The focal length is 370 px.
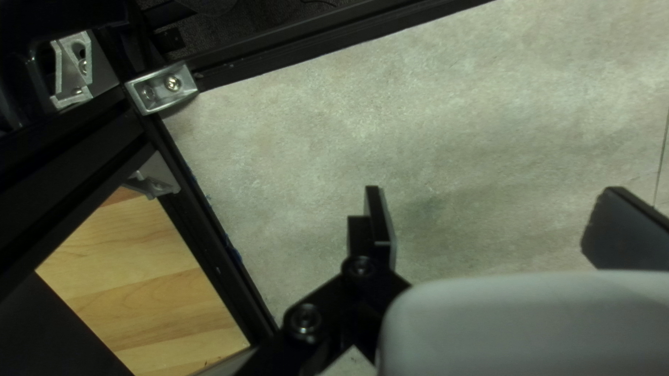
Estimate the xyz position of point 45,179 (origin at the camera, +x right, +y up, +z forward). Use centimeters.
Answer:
(-11.0, 0.3, 14.2)

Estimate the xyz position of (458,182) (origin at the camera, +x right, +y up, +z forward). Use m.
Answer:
(0.086, 0.004, 0.258)

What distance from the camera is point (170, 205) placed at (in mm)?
239

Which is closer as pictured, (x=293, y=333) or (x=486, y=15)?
(x=293, y=333)

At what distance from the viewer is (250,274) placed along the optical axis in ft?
0.97

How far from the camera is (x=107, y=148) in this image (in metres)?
0.18

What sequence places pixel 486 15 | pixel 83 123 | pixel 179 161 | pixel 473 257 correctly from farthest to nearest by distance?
pixel 473 257 > pixel 179 161 > pixel 486 15 > pixel 83 123

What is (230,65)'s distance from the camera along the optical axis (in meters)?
0.22

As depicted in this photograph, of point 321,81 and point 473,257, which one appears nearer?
point 321,81

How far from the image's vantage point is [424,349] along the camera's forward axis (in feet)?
0.22

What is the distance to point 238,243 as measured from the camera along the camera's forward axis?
0.920ft

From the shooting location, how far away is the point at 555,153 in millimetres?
249

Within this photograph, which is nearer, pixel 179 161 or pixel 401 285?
pixel 401 285

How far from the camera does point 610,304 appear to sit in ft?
0.24

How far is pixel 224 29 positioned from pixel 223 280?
93.7 cm

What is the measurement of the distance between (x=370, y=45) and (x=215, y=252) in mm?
173

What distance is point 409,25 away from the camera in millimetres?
207

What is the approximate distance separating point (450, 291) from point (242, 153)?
19.0cm

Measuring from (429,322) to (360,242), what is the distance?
0.175ft

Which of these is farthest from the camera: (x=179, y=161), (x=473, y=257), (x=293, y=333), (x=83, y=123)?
(x=473, y=257)

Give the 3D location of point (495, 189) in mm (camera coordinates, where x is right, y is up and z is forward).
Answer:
(113, -1, 262)

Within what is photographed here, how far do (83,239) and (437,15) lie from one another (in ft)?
0.94

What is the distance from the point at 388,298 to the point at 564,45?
20.2cm
